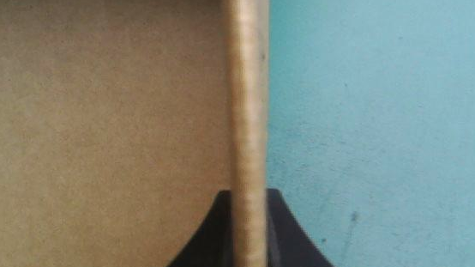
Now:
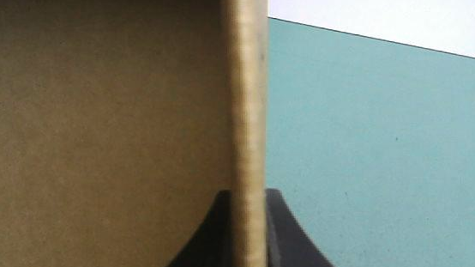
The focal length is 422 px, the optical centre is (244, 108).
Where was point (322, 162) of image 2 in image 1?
[324, 59]
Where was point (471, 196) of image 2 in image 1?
[461, 86]
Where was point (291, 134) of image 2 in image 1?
[299, 36]
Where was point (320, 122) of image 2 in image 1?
[326, 25]
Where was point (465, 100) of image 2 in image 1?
out of view
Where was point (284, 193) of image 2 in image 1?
[287, 85]
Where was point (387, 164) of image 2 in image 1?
[384, 60]
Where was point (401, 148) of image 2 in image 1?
[401, 46]
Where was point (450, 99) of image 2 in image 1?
[459, 0]
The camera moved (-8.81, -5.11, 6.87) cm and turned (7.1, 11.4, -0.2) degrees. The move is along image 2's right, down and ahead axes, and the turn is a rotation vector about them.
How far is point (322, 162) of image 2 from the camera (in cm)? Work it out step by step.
Match in image 1: (324, 59)
Lens distortion: small
Without the rotation = (324, 59) rotated by (-7.1, -11.4, 0.2) degrees = (239, 112)
Disparity in x = 239 - 322 = -83 px
Pixels from centre = 239 - 244 = -5 px
Depth = (focal length * move right - pixels from centre * move ahead) / disparity = (422 * (-8.81) - (-5) * 6.87) / (-83) = (-3717.82 - (-34.35)) / (-83) = -3683.47 / (-83) = 44.4 cm
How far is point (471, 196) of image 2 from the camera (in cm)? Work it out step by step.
Match in image 1: (461, 86)
Lens distortion: small
Without the rotation = (461, 86) rotated by (-7.1, -11.4, 0.2) degrees = (364, 139)
Disparity in x = 364 - 471 = -107 px
Pixels from centre = 364 - 244 = 120 px
Depth = (focal length * move right - pixels from centre * move ahead) / disparity = (422 * (-8.81) - 120 * 6.87) / (-107) = (-3717.82 - 824.4) / (-107) = -4542.22 / (-107) = 42.5 cm
